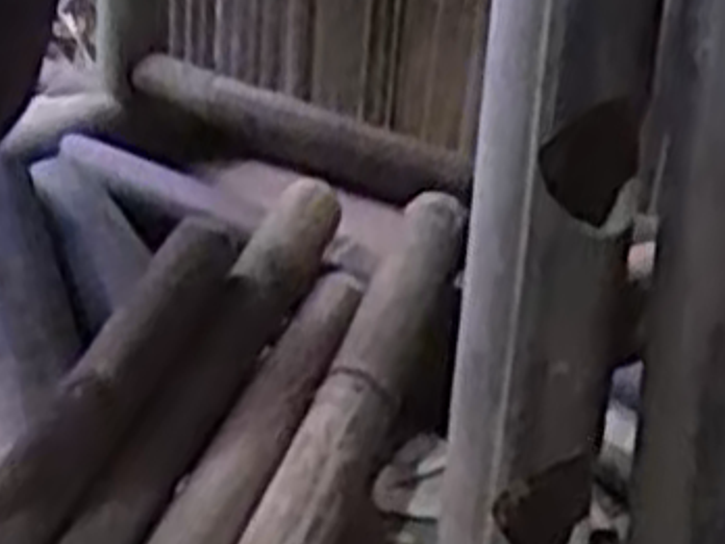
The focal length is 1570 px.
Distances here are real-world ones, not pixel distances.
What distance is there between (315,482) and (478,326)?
0.165 metres

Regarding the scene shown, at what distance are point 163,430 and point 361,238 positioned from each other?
0.368 metres

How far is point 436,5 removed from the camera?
1.210m

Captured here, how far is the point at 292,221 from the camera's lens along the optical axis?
3.499 ft

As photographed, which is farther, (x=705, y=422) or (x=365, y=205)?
(x=365, y=205)

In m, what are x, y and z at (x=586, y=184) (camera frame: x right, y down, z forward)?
(0.103, -0.041, 0.744)

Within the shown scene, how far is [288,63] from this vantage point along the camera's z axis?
128.3 centimetres

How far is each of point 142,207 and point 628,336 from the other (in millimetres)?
634

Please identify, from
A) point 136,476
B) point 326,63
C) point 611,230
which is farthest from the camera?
point 326,63

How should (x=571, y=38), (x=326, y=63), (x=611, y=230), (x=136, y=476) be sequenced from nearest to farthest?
(x=571, y=38), (x=611, y=230), (x=136, y=476), (x=326, y=63)

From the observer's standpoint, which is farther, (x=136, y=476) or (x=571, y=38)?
(x=136, y=476)

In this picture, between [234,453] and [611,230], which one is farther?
[234,453]

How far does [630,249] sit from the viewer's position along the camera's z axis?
0.776 m

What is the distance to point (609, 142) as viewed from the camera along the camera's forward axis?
735mm

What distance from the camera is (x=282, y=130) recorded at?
1321 mm

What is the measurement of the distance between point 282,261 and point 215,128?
304 mm

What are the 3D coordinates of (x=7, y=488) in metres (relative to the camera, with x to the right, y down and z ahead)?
(-0.182, 0.112, 0.793)

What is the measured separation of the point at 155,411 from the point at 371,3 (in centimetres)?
47.4

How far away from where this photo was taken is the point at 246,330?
1010 mm

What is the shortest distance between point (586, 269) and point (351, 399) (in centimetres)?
24.9

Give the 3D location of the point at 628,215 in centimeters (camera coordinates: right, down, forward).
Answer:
(12.5, -2.7, 76.6)

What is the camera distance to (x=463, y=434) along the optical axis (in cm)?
81.0

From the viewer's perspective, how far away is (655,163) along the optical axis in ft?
2.453
